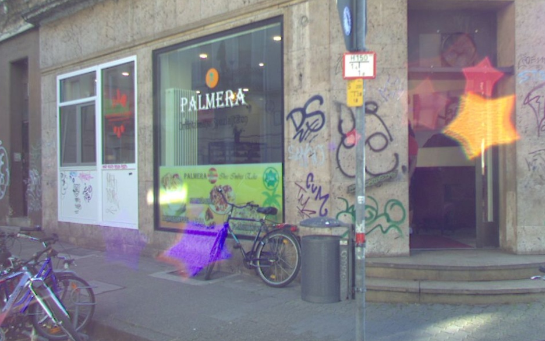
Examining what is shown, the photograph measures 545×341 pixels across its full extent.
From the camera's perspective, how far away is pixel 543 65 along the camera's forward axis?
6736mm

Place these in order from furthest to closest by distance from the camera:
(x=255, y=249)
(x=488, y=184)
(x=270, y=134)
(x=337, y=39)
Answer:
(x=270, y=134) > (x=488, y=184) > (x=255, y=249) > (x=337, y=39)

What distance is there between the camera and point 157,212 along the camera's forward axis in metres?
9.10

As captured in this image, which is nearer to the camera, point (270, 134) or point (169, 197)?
point (169, 197)

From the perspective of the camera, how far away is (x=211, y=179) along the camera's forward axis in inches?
322

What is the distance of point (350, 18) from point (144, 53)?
5.63m

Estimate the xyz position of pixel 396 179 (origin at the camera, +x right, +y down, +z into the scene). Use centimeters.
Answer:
(140, 11, 659)

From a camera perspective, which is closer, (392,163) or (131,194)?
(392,163)

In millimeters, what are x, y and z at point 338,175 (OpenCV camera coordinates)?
(751, 55, 6608)

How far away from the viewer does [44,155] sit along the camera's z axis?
11.8 meters

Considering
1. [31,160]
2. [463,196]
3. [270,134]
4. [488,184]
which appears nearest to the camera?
[488,184]

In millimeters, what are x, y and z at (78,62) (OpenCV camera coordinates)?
(-3580, -1946, 10688)

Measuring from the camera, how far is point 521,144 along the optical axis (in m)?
6.75

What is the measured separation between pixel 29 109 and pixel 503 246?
11.0m

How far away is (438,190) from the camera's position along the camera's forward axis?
8.58 metres

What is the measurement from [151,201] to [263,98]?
5.65 m

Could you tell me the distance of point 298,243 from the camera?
6.77 metres

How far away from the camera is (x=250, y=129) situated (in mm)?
14356

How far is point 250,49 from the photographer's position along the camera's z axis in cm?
864

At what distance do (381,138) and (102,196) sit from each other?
5599mm

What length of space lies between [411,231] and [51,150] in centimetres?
779

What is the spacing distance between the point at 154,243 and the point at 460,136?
18.7ft

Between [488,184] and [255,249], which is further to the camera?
[488,184]
